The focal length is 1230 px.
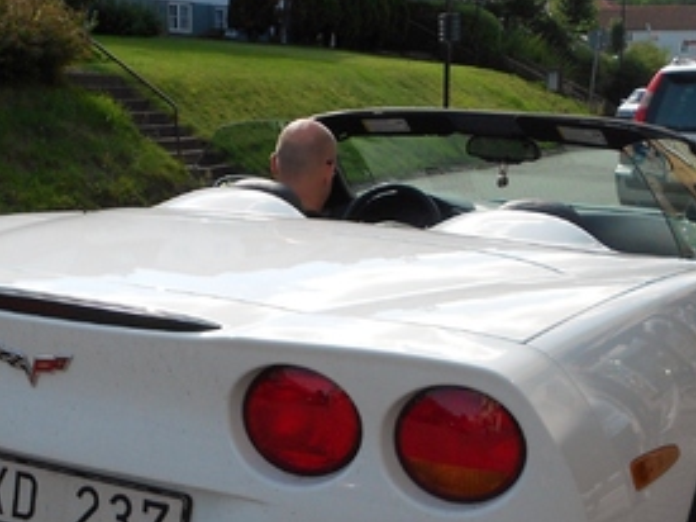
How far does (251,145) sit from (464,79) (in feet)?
50.7

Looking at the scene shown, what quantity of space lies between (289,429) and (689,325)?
1138 millimetres

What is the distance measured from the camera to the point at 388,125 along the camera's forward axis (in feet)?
14.7

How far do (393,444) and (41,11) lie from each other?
15.1m

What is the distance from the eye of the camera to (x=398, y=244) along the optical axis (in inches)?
114

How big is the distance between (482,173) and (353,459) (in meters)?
2.29

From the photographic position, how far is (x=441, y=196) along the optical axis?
415cm

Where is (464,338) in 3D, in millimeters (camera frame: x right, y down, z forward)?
(193, 129, 2045)

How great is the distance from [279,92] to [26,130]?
738 cm

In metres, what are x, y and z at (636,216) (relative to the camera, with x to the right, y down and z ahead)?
(0.89, -0.13, 3.83)

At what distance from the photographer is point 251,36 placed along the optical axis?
36.7 metres

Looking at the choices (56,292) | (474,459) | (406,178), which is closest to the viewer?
(474,459)

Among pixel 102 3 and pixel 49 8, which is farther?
pixel 102 3

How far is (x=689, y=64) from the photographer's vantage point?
10.9m

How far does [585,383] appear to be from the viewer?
2.11 m

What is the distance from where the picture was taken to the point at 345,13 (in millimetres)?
38259

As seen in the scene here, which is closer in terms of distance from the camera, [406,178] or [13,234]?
[13,234]

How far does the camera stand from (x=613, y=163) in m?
3.91

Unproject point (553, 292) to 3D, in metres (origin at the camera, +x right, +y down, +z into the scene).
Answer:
(0.41, 0.06, 2.45)

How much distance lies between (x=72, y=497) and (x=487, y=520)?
31.2 inches

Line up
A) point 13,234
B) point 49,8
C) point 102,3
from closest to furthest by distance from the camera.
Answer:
point 13,234, point 49,8, point 102,3

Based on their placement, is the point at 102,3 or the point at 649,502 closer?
the point at 649,502

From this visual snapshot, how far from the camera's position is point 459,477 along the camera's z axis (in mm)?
1962
